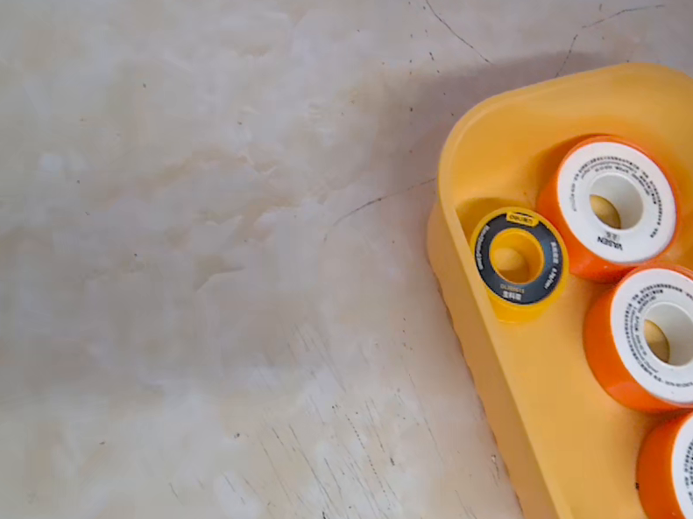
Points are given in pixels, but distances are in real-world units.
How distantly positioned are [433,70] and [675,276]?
173 mm

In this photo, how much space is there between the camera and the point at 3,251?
291mm

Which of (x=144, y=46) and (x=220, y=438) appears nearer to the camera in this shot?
(x=220, y=438)

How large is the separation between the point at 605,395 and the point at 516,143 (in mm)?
132

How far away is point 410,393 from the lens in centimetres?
29.2

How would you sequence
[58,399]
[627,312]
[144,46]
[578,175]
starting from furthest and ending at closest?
[144,46]
[578,175]
[627,312]
[58,399]

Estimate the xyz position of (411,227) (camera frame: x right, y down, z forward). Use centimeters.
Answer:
(3.5, -1.5, 32.6)

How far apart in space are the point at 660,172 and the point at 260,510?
0.266m

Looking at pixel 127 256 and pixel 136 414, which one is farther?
pixel 127 256

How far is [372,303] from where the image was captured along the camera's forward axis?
0.307 m

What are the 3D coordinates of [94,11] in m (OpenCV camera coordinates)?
(-0.142, -0.128, 0.349)

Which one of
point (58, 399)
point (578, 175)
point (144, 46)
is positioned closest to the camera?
point (58, 399)

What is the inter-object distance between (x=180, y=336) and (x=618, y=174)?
242 mm

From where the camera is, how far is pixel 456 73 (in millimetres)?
368

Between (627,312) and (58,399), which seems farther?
(627,312)

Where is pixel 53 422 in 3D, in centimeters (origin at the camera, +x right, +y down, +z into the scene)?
(-13.6, 7.1, 26.4)

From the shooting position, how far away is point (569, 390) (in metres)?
0.300

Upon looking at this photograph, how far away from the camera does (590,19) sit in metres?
0.397

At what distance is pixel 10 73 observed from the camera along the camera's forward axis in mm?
327

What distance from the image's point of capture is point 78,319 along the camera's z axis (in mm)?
283

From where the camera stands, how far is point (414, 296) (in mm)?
312

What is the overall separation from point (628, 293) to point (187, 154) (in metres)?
0.238
